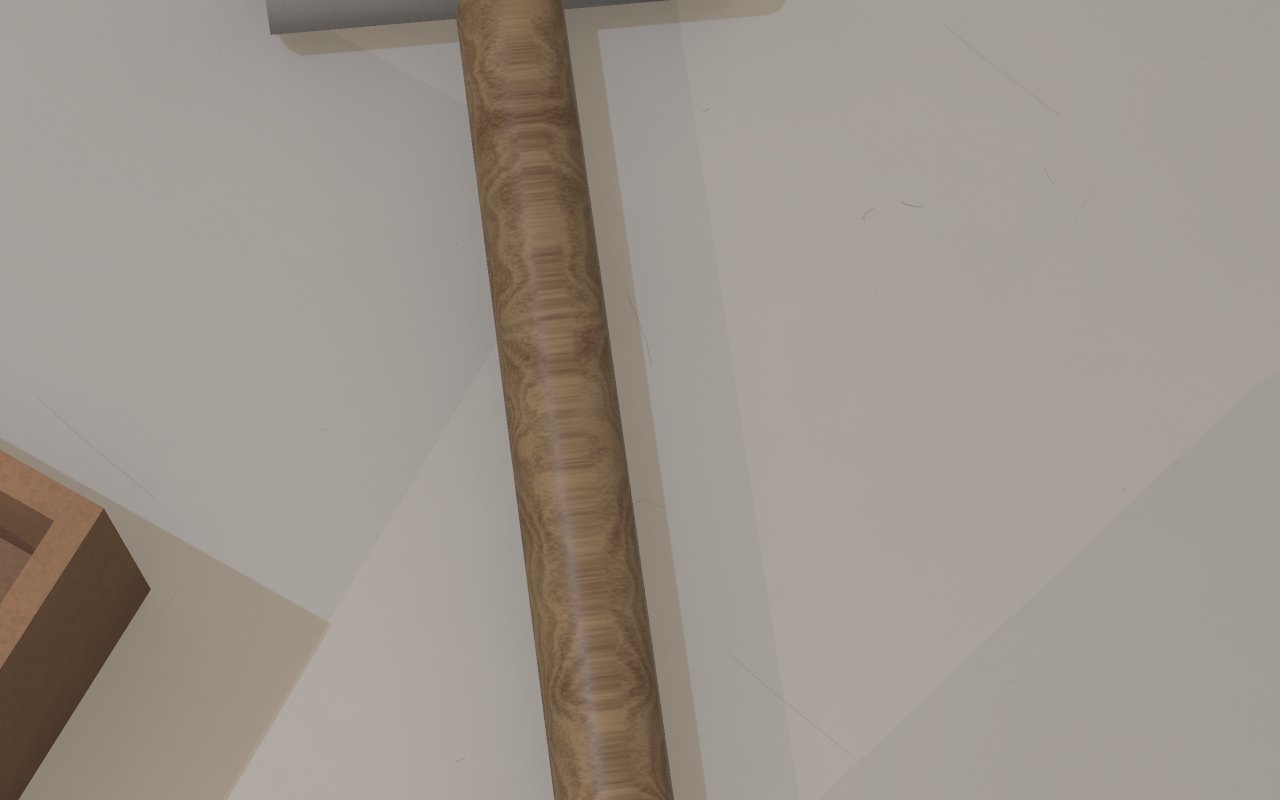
Query: For the log: distance between the point at (564,279) and the point at (499,348)? In m, please. Return JSON.
Result: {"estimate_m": 0.021}
Query: Along the viewing direction, how far away is the point at (499,348)? In m, please. Return JSON.
Result: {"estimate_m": 0.507}
Query: Is the point at (605,730) less than 0.26 meters out from the lens? Return JSON.
Result: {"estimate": false}
Query: Please verify whether the lens is less than 1.1 meters from the point at (530,432). Return JSON.
Result: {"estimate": true}
Query: what's the real distance the point at (530,432) to the point at (786,724)
In m, please. Return JSON.
Result: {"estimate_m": 0.085}
Query: How far into the scene is the point at (786,724), counting from the camera? In m, please. Return JSON.
Result: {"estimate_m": 0.504}
Query: From the camera, how far is the point at (660,789)? In m, please. Return JSON.
Result: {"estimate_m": 0.476}
Query: Depth estimate for the point at (618,786), please. In m, please. Return JSON.
Result: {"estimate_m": 0.471}
